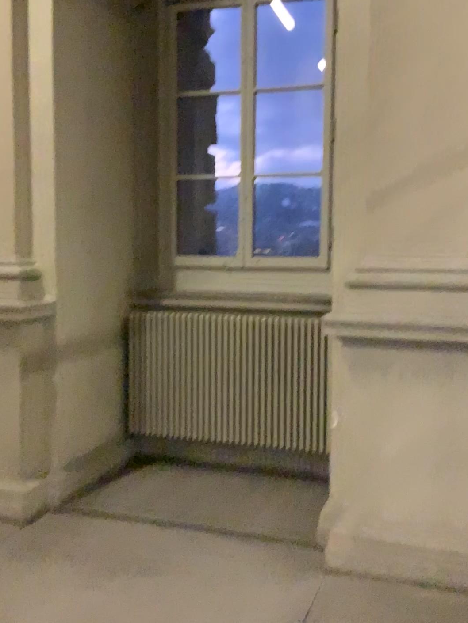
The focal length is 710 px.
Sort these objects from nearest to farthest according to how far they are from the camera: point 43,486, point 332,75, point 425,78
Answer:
point 425,78 < point 332,75 < point 43,486

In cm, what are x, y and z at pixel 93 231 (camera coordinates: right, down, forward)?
(-97, -56, 485)

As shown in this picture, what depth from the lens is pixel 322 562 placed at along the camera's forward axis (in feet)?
12.3

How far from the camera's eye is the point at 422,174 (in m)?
3.50

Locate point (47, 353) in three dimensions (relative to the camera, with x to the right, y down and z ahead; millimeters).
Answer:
(-1184, 266, 4486)

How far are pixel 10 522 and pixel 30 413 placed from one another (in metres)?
0.65

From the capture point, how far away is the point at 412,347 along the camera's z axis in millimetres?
3518

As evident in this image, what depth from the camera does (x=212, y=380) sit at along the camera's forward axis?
4.98 meters

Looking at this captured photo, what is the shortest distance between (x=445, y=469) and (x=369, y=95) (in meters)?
1.92

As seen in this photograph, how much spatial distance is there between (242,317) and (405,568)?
1.97 metres

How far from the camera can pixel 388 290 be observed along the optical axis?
354cm

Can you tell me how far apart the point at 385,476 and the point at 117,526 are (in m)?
1.68

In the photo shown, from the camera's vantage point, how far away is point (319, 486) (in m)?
4.71

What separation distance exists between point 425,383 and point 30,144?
272 centimetres

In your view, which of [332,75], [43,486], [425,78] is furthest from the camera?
[43,486]

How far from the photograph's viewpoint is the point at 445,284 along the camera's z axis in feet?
11.4

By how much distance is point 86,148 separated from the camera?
4.72 m

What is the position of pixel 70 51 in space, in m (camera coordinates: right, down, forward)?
(-1.06, -1.68, 4.52)

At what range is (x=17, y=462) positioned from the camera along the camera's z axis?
439 cm

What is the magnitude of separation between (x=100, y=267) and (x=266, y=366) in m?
1.35

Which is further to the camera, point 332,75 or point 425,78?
point 332,75

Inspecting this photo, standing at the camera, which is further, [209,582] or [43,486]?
[43,486]
